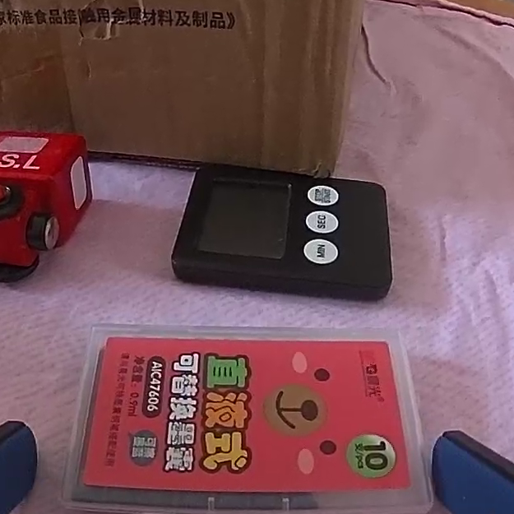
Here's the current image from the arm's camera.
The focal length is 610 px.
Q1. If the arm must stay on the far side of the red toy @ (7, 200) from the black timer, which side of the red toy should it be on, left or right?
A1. Left.

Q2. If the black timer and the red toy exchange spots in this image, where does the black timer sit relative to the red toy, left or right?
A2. Left.

